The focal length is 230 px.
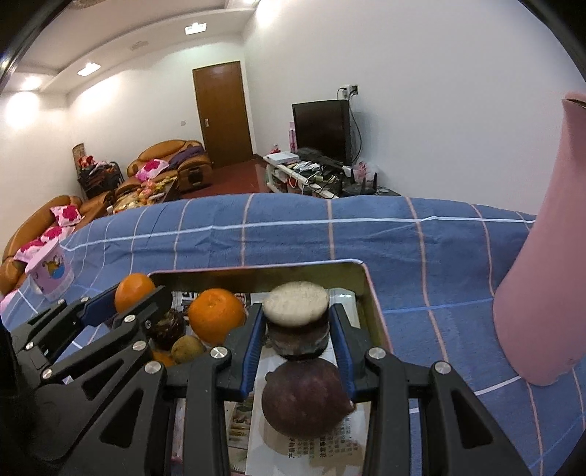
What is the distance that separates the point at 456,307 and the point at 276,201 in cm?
21.8

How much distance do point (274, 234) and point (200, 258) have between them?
8.8 cm

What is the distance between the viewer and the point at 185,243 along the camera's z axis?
24.1cm

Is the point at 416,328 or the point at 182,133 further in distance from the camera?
the point at 182,133

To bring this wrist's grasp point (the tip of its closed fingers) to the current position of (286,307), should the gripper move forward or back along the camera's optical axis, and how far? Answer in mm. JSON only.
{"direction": "back", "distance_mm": 23}

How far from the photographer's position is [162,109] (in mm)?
2916

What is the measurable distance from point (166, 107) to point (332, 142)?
3505mm

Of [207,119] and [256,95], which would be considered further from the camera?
[207,119]

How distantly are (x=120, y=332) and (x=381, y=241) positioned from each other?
0.704 ft

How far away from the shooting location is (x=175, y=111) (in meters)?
3.06

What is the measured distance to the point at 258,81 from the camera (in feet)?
9.03

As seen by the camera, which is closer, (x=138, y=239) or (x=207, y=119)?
(x=138, y=239)

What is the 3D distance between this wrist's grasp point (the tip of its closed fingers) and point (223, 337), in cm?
6.9

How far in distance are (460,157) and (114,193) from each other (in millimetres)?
4091

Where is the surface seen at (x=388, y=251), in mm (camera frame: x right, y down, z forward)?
(89, 0, 201)

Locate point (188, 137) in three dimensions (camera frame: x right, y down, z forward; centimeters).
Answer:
(-195.8, -209.9, 341.7)

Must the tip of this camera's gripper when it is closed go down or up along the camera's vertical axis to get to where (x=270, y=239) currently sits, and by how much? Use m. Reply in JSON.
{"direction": "up", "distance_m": 0.049}

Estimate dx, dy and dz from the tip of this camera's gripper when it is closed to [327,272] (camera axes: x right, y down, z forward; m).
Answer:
(0.025, -0.019, 0.056)

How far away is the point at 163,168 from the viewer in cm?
282.3

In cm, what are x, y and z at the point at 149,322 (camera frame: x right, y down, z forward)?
(-8.6, 4.1, 10.7)

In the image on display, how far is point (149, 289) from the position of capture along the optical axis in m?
0.13

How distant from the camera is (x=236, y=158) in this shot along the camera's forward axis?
4.05m

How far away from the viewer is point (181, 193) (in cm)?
290.3

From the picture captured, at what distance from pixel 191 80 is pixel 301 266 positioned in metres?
4.54

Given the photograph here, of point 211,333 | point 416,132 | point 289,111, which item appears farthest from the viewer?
point 289,111

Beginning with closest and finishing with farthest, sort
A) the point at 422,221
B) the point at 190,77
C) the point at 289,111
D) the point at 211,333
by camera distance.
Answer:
1. the point at 211,333
2. the point at 422,221
3. the point at 289,111
4. the point at 190,77

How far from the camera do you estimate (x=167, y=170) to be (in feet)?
9.37
